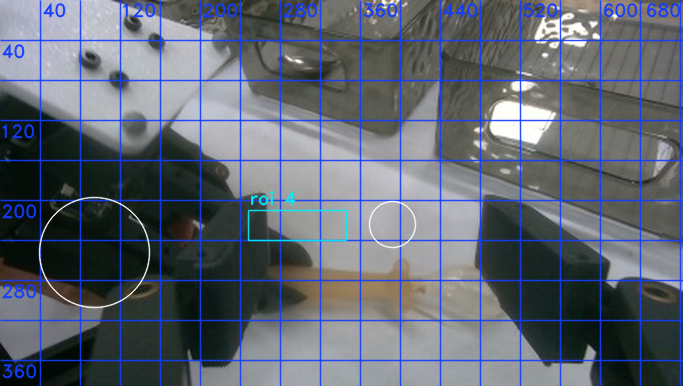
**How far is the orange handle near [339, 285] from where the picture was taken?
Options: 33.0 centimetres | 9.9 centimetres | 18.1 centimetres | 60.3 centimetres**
18.1 centimetres

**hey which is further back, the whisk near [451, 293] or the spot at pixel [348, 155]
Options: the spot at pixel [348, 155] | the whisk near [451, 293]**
the spot at pixel [348, 155]

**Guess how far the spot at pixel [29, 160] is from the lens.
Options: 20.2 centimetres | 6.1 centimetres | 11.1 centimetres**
11.1 centimetres

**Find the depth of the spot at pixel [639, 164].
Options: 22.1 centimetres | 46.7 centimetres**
22.1 centimetres

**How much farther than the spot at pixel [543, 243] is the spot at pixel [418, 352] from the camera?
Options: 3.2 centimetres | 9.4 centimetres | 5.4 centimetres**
9.4 centimetres

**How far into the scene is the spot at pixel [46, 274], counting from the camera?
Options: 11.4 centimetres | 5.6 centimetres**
11.4 centimetres

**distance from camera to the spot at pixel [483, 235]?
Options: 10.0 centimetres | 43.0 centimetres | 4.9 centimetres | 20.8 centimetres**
10.0 centimetres

